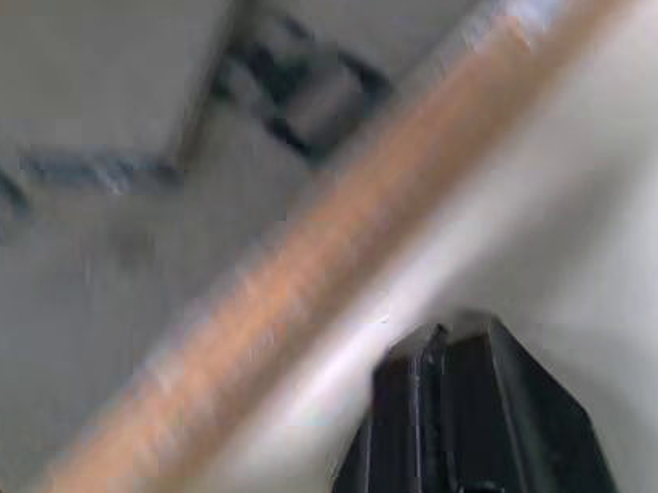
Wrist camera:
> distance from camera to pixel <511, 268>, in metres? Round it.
0.11 metres
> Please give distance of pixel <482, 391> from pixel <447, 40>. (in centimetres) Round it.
6 centimetres
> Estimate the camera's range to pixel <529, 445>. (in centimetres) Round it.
6 centimetres
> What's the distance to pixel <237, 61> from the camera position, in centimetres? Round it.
12 centimetres
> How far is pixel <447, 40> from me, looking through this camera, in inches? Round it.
4 inches
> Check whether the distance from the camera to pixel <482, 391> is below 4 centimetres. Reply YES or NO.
NO
